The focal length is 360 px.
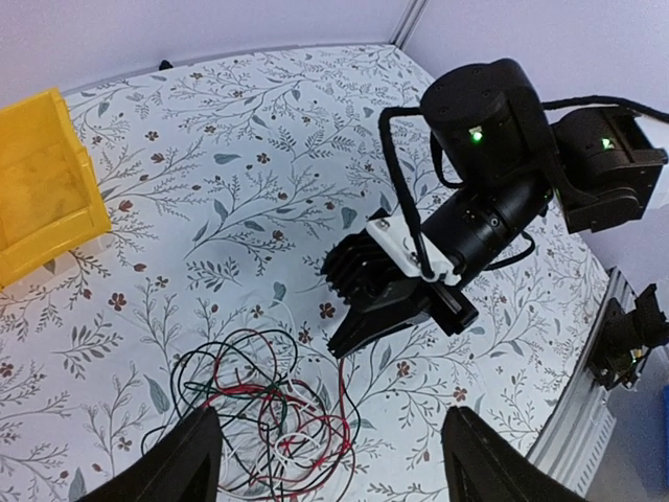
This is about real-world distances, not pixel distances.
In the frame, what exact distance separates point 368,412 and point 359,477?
0.06 m

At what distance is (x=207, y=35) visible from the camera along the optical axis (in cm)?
48.7

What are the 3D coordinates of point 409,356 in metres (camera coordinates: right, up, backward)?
(0.079, -0.111, -0.344)

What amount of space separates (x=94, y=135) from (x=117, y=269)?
191 mm

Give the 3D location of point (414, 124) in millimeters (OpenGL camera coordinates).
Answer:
(140, 205, -568)

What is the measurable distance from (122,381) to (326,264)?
20.9 cm

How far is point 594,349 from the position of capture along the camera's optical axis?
441 mm

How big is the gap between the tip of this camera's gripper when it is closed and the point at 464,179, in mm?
180

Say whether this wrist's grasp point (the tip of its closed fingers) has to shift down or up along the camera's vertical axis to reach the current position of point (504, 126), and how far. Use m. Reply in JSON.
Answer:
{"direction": "up", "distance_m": 0.120}

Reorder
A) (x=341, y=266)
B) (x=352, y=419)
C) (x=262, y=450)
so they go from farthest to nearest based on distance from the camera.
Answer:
(x=352, y=419) → (x=262, y=450) → (x=341, y=266)

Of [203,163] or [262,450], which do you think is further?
[203,163]

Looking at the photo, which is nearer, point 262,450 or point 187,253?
point 262,450

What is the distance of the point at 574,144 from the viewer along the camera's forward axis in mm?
201

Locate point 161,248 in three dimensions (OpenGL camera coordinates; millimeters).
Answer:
(-164, -2, -317)

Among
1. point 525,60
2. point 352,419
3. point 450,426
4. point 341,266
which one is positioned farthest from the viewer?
point 525,60

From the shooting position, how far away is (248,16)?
0.50 metres

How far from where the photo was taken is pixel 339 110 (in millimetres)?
520

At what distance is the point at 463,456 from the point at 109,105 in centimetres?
51.1

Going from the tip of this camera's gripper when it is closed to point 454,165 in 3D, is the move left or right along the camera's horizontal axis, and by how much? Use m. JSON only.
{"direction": "right", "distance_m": 0.078}

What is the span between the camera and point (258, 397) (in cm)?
27.9

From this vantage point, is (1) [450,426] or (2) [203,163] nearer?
(1) [450,426]

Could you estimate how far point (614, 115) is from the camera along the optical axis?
19.2cm

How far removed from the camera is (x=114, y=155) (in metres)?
0.35

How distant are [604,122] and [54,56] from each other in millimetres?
614

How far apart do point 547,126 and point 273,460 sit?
312 mm

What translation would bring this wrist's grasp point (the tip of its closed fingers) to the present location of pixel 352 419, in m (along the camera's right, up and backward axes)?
(0.019, -0.103, -0.199)

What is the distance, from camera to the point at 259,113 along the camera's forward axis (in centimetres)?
46.0
